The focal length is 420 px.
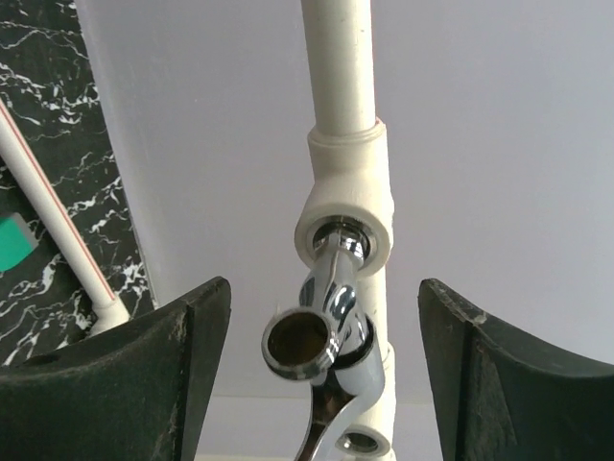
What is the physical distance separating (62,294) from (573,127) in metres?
0.68

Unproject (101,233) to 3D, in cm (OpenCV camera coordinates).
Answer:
(-27.9, 0.5, 59.1)

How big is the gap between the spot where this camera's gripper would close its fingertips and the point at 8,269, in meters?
0.41

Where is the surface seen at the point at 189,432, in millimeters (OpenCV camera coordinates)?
(-30, 52, 110)

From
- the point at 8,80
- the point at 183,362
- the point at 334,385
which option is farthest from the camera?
the point at 8,80

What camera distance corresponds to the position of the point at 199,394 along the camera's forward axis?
0.384 ft

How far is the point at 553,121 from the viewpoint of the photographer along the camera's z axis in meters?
0.53

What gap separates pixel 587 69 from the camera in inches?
19.66

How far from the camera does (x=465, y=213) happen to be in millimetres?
599

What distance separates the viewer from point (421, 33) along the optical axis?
0.53 m

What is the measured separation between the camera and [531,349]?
0.08m

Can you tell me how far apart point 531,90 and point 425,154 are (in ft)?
0.52

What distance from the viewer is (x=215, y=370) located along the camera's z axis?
5.21 inches

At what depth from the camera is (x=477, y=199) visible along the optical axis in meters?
0.59

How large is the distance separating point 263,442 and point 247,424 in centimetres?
5.3

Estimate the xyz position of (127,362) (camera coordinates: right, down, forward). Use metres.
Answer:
(-0.033, 0.024, 0.079)

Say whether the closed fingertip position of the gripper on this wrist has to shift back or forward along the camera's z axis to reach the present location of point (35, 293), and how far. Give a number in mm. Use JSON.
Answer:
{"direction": "forward", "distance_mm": 334}

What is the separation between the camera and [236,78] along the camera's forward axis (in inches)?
23.08

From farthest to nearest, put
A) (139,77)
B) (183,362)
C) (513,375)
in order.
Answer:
(139,77) > (183,362) > (513,375)

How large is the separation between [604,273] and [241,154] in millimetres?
578

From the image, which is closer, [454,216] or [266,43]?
[266,43]

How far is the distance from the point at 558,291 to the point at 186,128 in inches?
24.30

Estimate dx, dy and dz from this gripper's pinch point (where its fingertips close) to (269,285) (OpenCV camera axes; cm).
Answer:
(-6.7, 7.3, 55.5)

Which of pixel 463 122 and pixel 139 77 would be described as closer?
pixel 463 122

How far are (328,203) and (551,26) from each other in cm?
51.2

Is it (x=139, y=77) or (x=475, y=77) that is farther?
(x=139, y=77)

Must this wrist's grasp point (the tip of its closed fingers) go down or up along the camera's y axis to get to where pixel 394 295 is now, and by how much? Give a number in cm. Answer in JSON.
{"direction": "down", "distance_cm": 8.7}
